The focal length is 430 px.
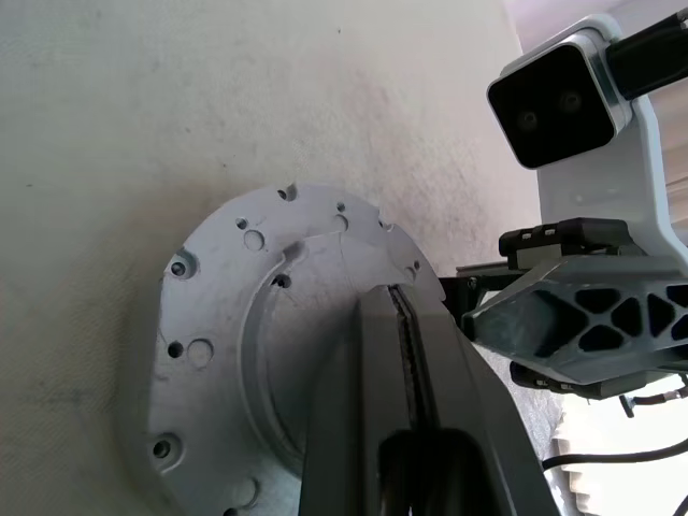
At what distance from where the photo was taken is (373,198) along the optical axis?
19.3cm

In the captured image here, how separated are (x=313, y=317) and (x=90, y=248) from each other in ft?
0.18

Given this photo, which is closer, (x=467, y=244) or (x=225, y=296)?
(x=225, y=296)

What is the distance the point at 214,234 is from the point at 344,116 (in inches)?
4.62

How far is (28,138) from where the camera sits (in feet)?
0.30

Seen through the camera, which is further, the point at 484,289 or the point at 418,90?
the point at 418,90

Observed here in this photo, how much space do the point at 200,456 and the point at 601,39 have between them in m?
0.17

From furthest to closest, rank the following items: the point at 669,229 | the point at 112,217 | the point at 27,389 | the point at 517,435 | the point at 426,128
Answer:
1. the point at 426,128
2. the point at 669,229
3. the point at 112,217
4. the point at 27,389
5. the point at 517,435

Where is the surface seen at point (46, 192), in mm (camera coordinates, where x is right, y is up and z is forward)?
(-68, 15, 93)

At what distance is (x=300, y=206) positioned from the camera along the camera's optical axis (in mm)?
113

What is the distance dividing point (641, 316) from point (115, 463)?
0.13 m

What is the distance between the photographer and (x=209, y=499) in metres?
0.08

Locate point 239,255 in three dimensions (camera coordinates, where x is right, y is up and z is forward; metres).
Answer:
(-0.025, 0.001, 0.098)

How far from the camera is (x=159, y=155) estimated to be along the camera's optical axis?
0.12 m

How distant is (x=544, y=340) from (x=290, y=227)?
69mm

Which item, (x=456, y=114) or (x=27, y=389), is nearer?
(x=27, y=389)

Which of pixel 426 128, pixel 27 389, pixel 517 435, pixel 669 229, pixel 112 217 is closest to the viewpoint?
pixel 517 435

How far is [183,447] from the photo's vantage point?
0.08 meters

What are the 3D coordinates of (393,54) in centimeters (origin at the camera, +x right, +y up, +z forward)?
(2.7, 12.3, 24.9)

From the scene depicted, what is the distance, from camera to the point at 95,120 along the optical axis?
10.6 centimetres

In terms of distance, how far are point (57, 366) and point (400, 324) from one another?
0.07m

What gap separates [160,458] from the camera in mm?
77

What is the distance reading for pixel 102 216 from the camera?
101 millimetres
